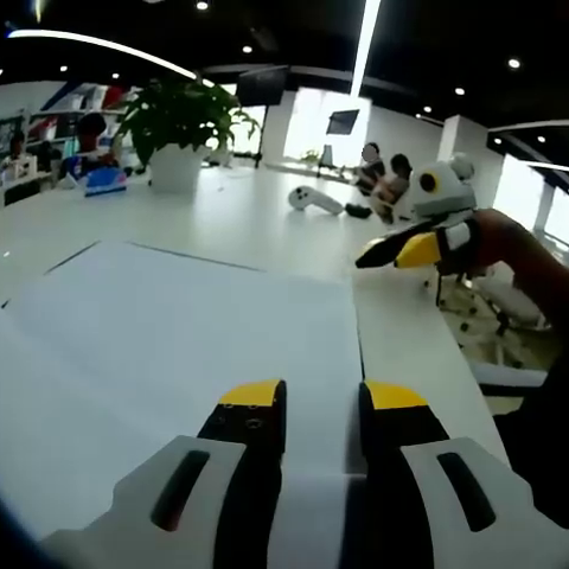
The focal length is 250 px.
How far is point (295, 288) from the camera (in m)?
0.231
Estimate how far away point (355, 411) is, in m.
0.121
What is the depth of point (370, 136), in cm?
445.5
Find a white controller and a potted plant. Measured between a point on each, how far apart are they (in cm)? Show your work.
White controller: pixel (314, 200), depth ≈ 56.4 cm
Potted plant: pixel (177, 125), depth ≈ 42.6 cm
Difference in the image plane ≈ 35.4 cm
Depth difference = 56.4 - 42.6 = 13.8 cm
Distance = √(difference in the image plane² + depth difference²) = √(35.4² + 13.8²) = 38.0 cm
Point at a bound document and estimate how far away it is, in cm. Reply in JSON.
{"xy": [177, 344], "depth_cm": 12.9}
